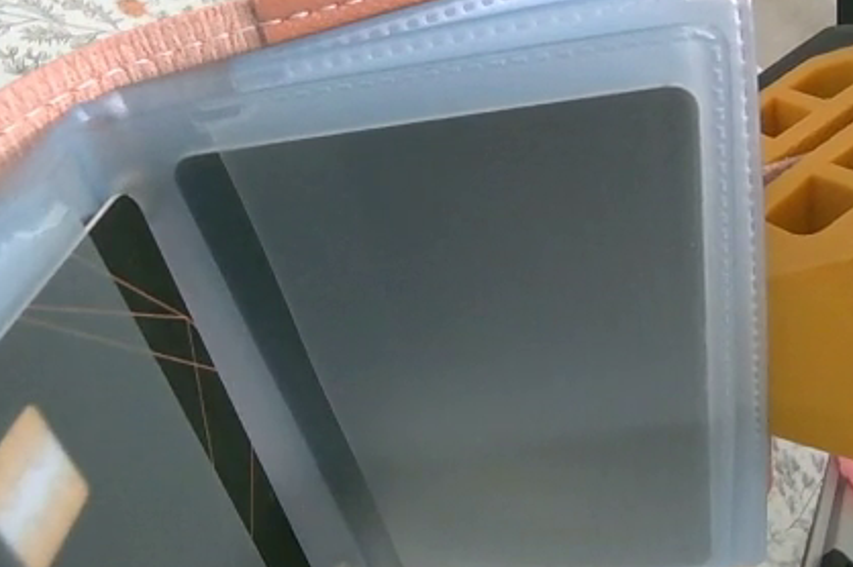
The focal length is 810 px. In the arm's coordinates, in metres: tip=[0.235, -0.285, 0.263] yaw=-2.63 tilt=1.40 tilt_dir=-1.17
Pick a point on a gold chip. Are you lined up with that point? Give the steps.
Gold chip: pixel (29, 498)
Spot straight below the gripper: below the picture
Offset right in the picture ≈ -0.047 m
Offset up in the picture ≈ -0.013 m, ignoring height (the point only appears above the landing spot because of the viewpoint)
Picture right, in the arm's axes = (cos(yaw), sin(yaw)) = (cos(-2.63), sin(-2.63)) = (-0.872, -0.490)
Picture up, in the arm's axes = (-sin(yaw), cos(yaw)) = (0.490, -0.872)
Move = offset right × picture right + offset up × picture up = -0.047 × (-0.872, -0.490) + (-0.013) × (0.490, -0.872) = (0.035, 0.034) m
New position = tip + move = (0.235, -0.285) + (0.035, 0.034) = (0.270, -0.251) m
Length of the move = √(0.035² + 0.034²) = 0.049 m
Lined up (within 0.02 m)? 0.049 ≥ 0.02, so no
